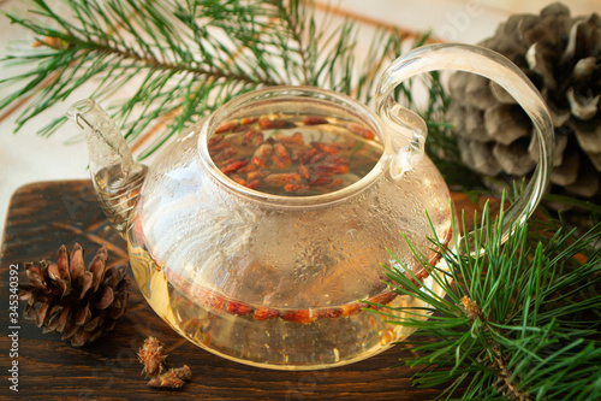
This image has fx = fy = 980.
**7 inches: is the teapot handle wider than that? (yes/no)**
no

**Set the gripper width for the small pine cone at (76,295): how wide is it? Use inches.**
~1.7 inches

